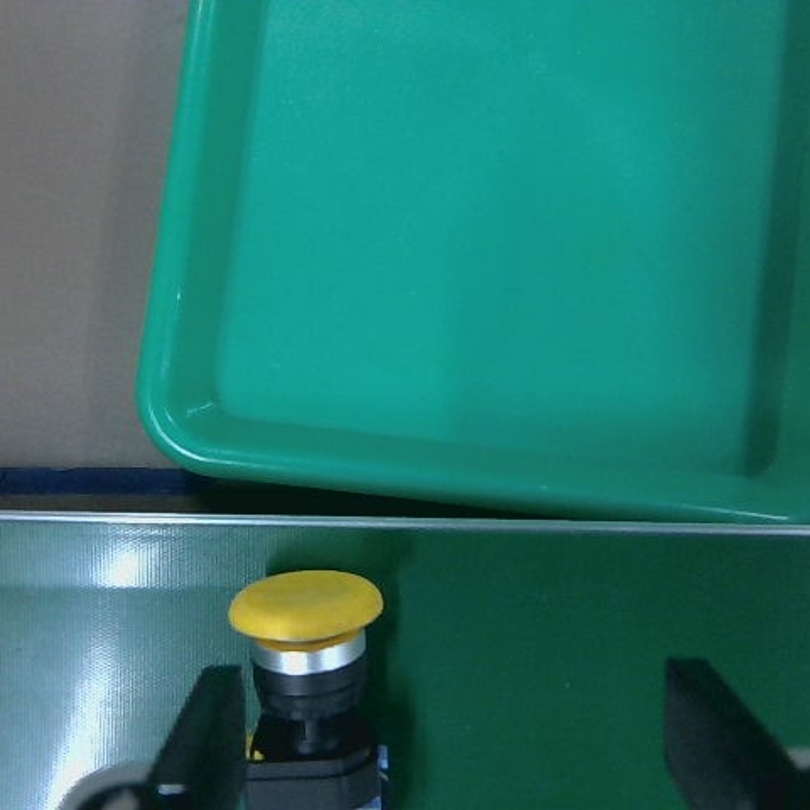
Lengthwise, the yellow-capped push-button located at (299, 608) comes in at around 3.8 cm.
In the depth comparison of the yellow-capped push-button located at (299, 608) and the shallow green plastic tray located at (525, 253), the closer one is the yellow-capped push-button.
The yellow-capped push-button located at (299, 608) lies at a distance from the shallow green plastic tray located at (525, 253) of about 16.2 cm.
